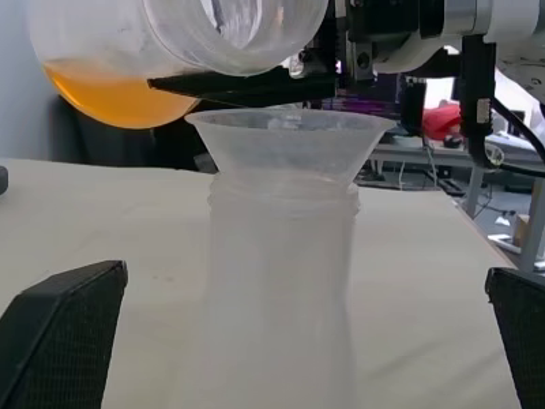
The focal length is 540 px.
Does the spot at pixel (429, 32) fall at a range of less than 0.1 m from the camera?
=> No.
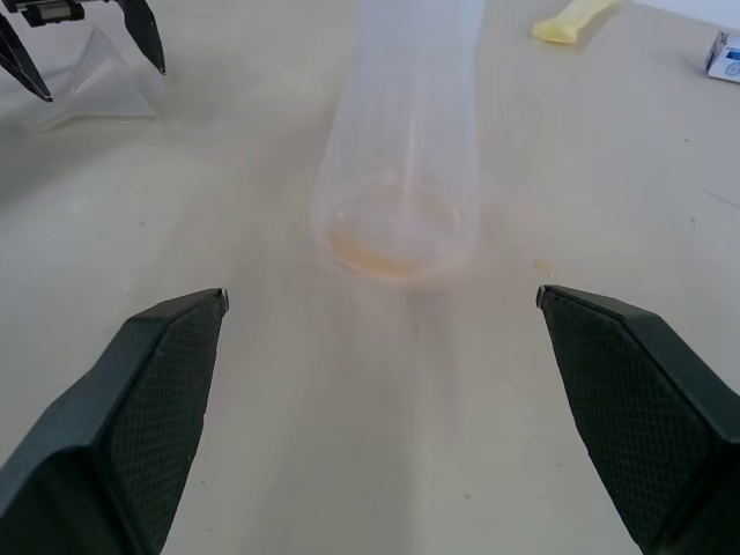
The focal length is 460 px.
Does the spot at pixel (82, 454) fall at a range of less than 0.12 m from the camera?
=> Yes.
